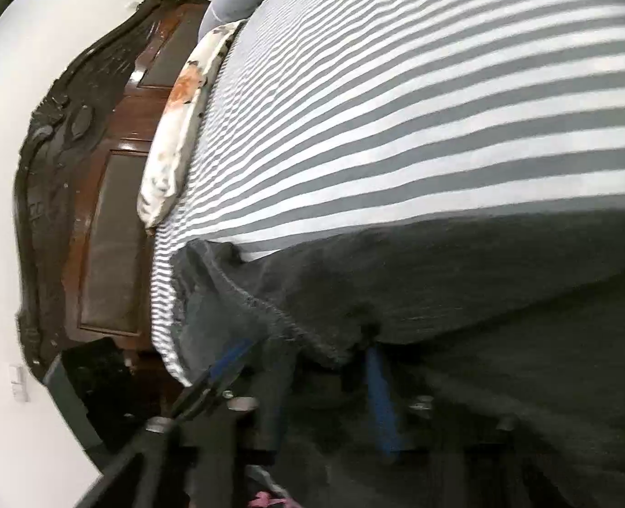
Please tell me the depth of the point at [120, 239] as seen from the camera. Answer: 32.9 in
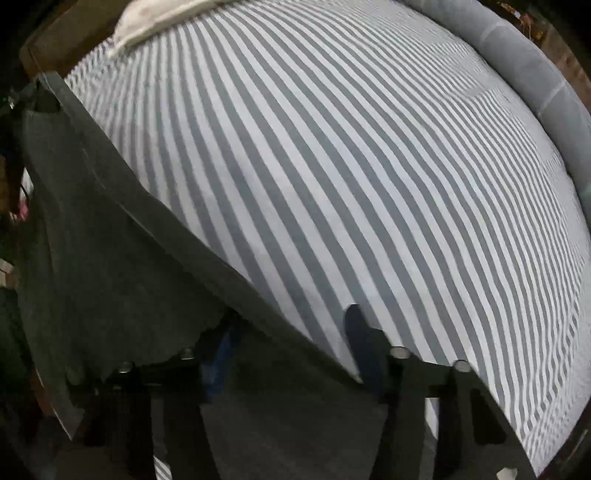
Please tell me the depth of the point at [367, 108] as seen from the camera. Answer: 6.5 in
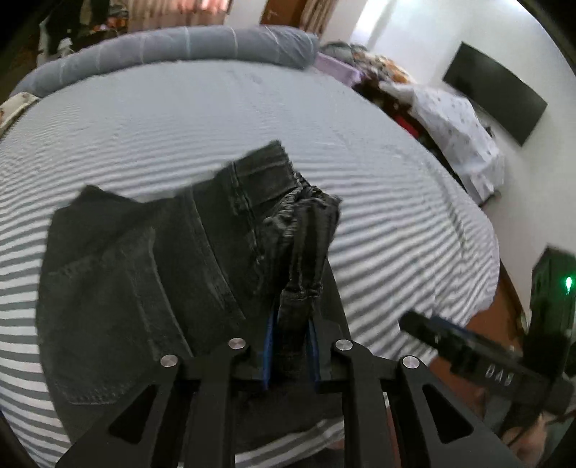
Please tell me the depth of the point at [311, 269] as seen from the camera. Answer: 3.3 in
